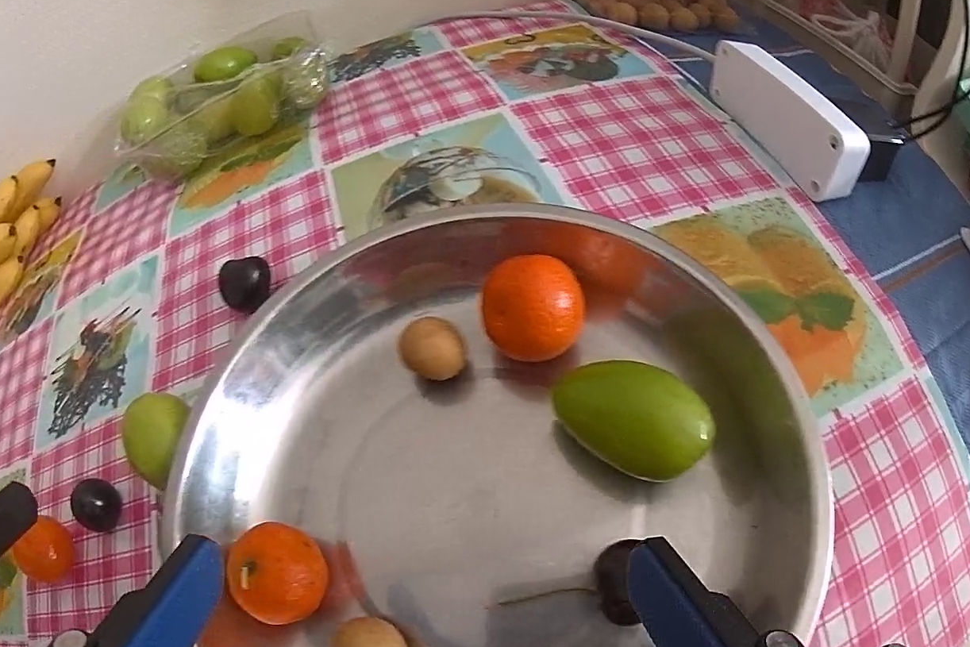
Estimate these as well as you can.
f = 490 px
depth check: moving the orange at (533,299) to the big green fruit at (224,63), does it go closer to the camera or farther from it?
Farther

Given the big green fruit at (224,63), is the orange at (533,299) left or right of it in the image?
Right

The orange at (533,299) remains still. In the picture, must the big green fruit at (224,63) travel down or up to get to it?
Down

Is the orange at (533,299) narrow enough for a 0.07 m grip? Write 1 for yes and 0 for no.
1

